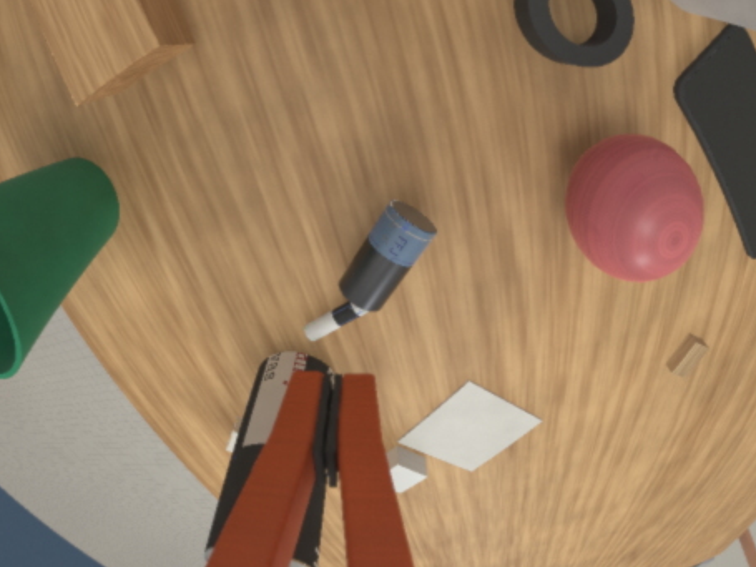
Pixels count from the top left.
Operator question: is the phone on the right of the gripper?
Answer: yes
Determine if the cup at <17, 256> is positioned left of the end effector.
Answer: yes
What's the remaining forward stroke to the battery at <333, 320>? Report lengths in inches. Leave out the unit.
Answer: 3.8
Would the gripper still be short of the block at <406, 468> after advancing 3 inches in the direction it points?
Answer: yes
How much reach is still needed along the approach axis to get level with the phone? Report lengths in inches. Leave out the unit.
Answer: 3.7
the tile at <469, 426> or the battery at <386, 256> closer to fingers
Answer: battery
